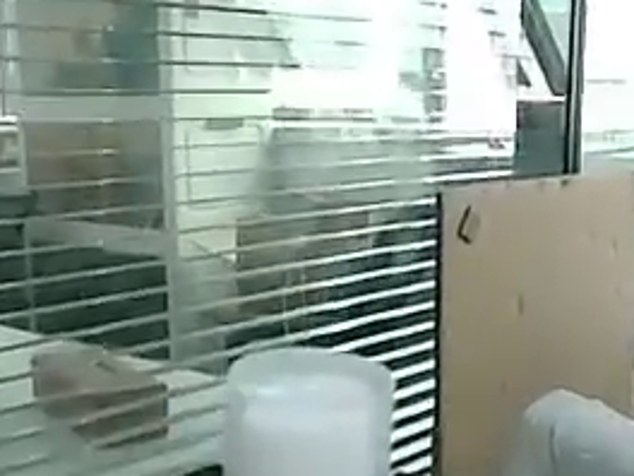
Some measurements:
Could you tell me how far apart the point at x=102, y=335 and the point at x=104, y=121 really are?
15.4cm
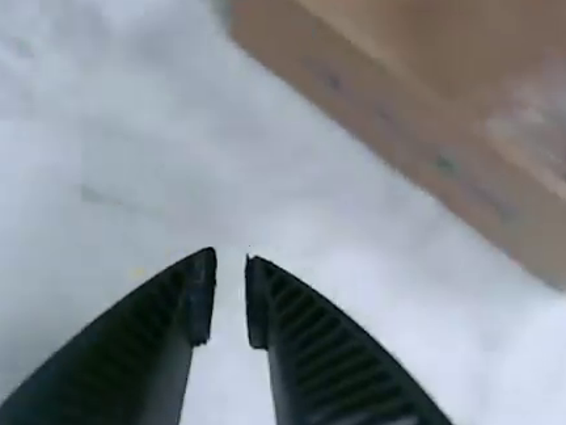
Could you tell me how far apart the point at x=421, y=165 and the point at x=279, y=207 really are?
5.3cm
